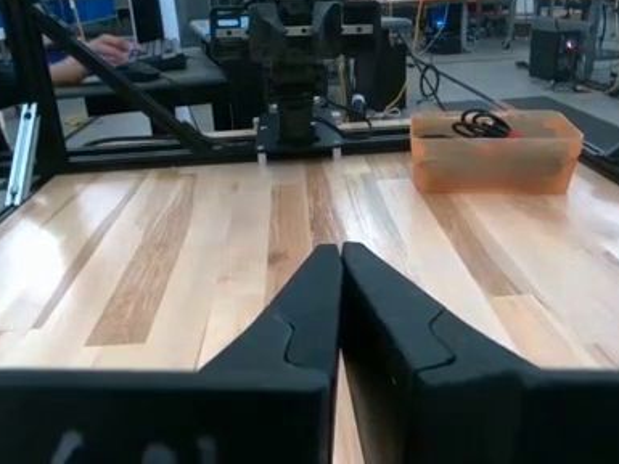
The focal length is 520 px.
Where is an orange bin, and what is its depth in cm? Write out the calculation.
Pixel: (524, 166)
Opposite edges: (412, 152), (579, 152)
Size in pixels = 579 - 412 = 167 px
Real size ≈ 17.9 cm
Depth = focal length * real size / size in pixels = 520 * 17.9 / 167 = 55.7 cm
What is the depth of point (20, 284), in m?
0.48
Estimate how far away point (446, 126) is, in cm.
68.7
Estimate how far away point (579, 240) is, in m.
0.49
